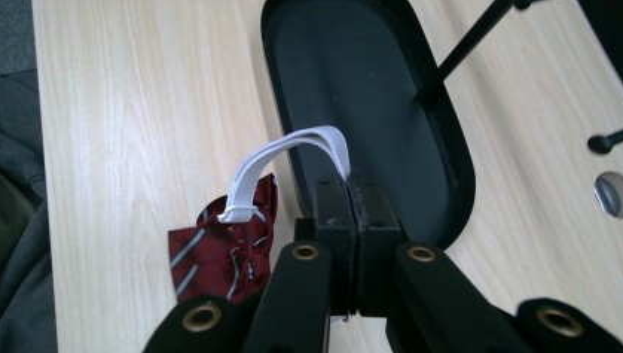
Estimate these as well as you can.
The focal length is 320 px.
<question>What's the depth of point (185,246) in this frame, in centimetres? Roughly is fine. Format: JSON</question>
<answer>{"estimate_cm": 26}</answer>
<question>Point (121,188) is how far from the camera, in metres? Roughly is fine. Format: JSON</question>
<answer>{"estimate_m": 0.27}</answer>
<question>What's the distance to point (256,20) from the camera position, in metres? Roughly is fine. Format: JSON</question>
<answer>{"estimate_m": 0.33}</answer>
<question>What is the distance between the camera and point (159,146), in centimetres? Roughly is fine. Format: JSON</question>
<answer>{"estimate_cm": 29}</answer>
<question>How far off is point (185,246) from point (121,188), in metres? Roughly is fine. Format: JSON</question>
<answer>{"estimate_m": 0.08}</answer>
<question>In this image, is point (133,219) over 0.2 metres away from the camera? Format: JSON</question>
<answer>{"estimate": true}</answer>
